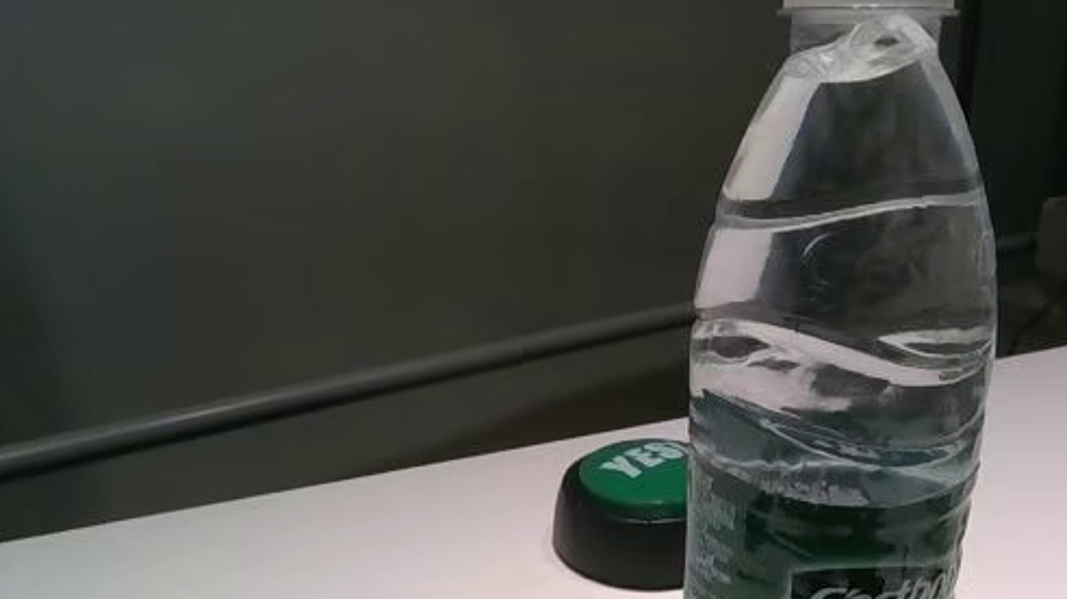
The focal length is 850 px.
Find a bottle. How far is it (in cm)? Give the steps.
Pixel: (842, 339)
Edge pixels: (694, 325), (989, 365)
Size in pixels = sqrt((989 - 694)**2 + (365 - 325)**2) = 298 px
Real size ~ 6.2 cm
Depth = focal length * real size / size in pixels = 850 * 6.2 / 298 = 17.7 cm
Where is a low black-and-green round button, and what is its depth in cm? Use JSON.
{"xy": [621, 504], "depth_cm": 34.8}
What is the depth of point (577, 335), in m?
0.830
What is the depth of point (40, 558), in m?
0.371
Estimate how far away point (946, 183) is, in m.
0.164
